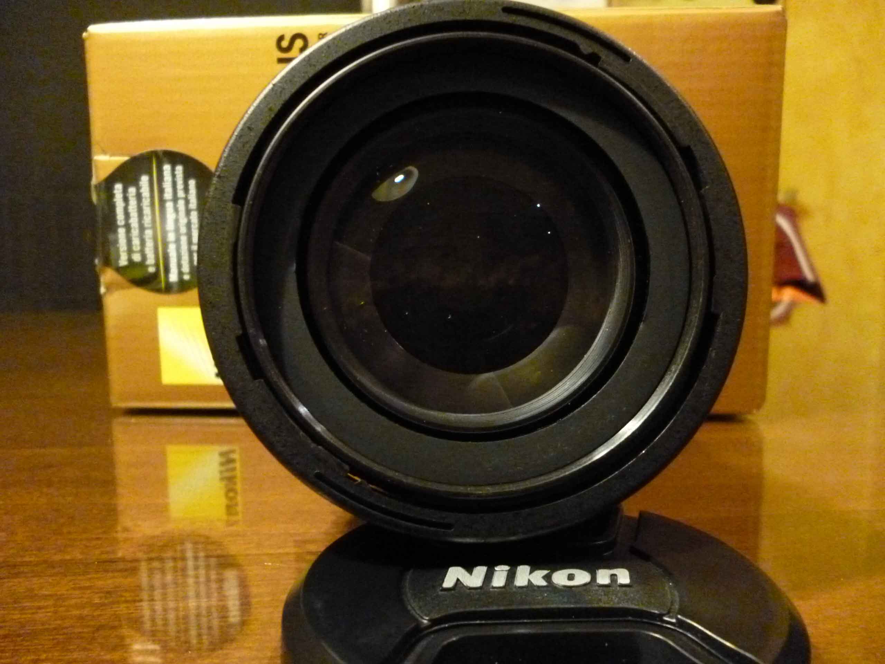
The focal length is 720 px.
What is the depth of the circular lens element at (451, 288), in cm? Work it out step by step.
Edge pixels: (305, 267), (635, 267)
Physical size ≈ 5.5 cm
Size in the image = 635 − 305 = 330 px
Distance from the camera = focal length × physical size / size in the image = 720 × 5.5 / 330 = 12.0 cm
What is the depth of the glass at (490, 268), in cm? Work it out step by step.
Edge pixels: (304, 268), (637, 268)
Physical size ≈ 5.5 cm
Size in the image = 637 − 304 = 333 px
Distance from the camera = focal length × physical size / size in the image = 720 × 5.5 / 333 = 11.9 cm
